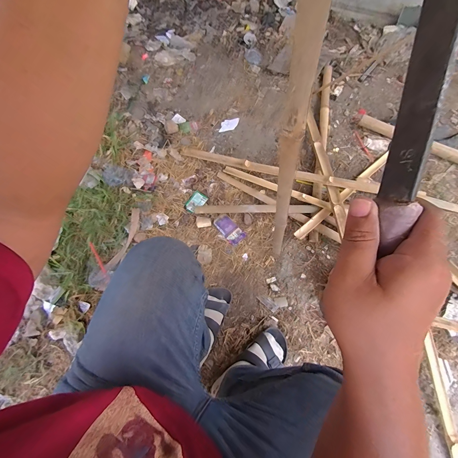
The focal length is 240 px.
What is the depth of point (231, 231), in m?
0.949
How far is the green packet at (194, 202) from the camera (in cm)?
99.9
